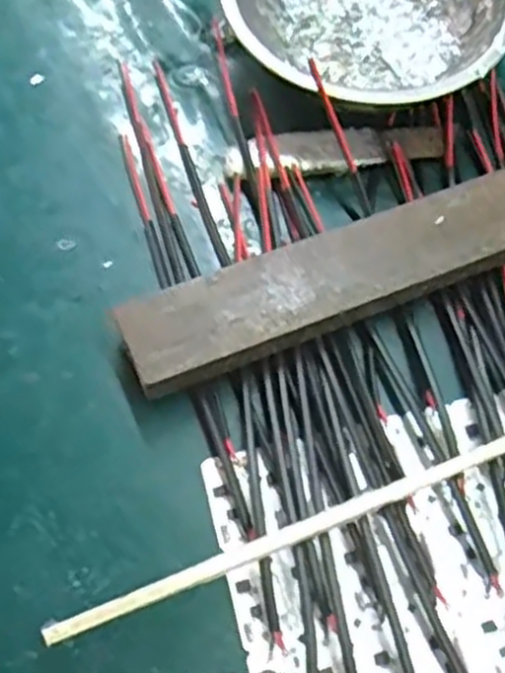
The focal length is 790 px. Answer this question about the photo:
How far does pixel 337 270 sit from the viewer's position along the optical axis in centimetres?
30.4

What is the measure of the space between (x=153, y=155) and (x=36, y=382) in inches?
4.42

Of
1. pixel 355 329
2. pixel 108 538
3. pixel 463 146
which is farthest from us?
pixel 463 146

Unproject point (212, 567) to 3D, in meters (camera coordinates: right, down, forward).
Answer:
(-0.013, 0.077, 0.260)

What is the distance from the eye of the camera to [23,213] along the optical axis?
0.34 meters

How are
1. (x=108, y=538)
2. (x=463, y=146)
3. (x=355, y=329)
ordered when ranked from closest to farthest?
(x=108, y=538)
(x=355, y=329)
(x=463, y=146)

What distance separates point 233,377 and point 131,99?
143mm

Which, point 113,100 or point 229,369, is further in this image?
point 113,100

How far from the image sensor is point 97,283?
0.32m

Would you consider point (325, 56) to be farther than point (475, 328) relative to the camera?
Yes

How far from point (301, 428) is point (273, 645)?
7.8 centimetres

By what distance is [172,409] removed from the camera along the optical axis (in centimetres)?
30.1

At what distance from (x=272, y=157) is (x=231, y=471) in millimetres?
138

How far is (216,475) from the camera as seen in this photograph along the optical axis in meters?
0.29

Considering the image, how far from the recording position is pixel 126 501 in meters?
0.29

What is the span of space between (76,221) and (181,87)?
8.4 centimetres

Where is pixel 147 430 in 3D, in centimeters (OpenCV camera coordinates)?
(-3.9, 3.6, 29.8)

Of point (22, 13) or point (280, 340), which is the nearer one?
point (280, 340)

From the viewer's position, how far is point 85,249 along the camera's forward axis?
33.2 cm

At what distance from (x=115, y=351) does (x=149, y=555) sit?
0.260 ft

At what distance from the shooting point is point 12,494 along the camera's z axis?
286 millimetres

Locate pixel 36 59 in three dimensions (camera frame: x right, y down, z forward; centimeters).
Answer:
(-9.9, -12.6, 37.7)

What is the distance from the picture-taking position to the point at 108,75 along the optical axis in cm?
37.0
